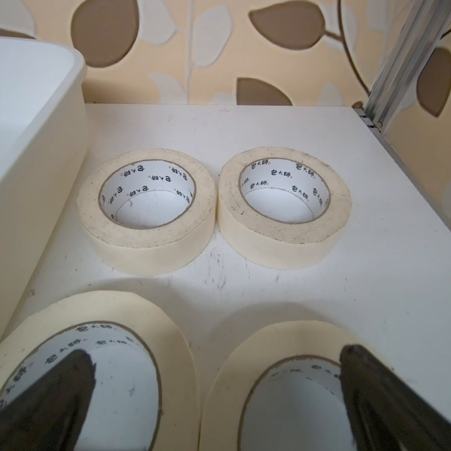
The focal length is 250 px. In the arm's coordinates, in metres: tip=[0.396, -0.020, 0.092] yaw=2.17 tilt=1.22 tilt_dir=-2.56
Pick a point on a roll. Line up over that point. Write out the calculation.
Roll: at (285, 201)
Where the gripper would land: (207, 396)
Error right in the image ≈ 0.082 m
Error up in the image ≈ 0.171 m
Image right, in the arm's axes = (cos(yaw), sin(yaw)) = (cos(2.17), sin(2.17)) = (-0.564, 0.826)
Image up, in the arm's axes = (-sin(yaw), cos(yaw)) = (-0.826, -0.564)
Move = error right × image right + error up × image up = 0.082 × (-0.564, 0.826) + 0.171 × (-0.826, -0.564) = (-0.187, -0.029) m
Goal = tip + move = (0.396, -0.020) + (-0.187, -0.029) = (0.209, -0.049) m
Distance to move = √((-0.187)² + (-0.029)²) = 0.189 m
Already lined up (within 0.02 m)? 0.189 ≥ 0.02, so no
